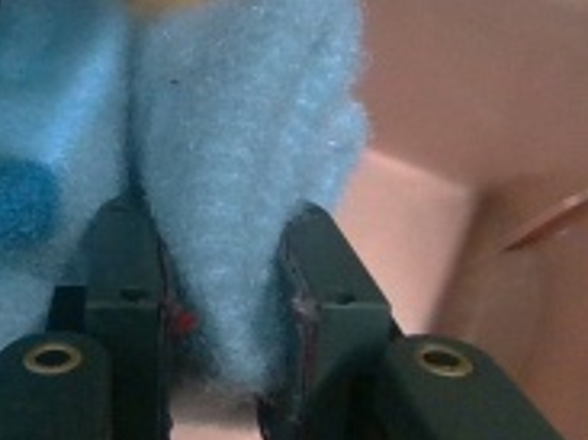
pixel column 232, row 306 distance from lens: 8.5 cm
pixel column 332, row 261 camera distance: 8.4 cm
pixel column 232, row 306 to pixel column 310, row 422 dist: 1.6 cm
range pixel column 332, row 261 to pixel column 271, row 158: 1.7 cm
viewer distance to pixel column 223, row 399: 8.9 cm
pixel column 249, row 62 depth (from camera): 9.1 cm
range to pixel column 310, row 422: 7.8 cm
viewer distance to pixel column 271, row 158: 9.3 cm
